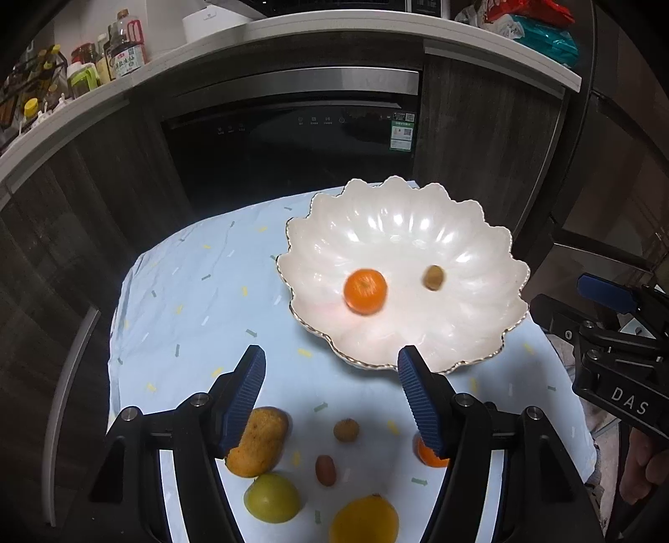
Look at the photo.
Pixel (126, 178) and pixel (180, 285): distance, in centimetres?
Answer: ~37.2 centimetres.
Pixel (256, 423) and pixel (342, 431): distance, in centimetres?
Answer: ~7.5 centimetres.
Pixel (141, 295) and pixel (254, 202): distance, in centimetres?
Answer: ~39.8 centimetres.
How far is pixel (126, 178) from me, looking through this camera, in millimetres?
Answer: ~419 millimetres.
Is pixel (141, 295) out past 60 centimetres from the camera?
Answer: No.
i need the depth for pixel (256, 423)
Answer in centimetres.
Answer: ~19.3 centimetres.
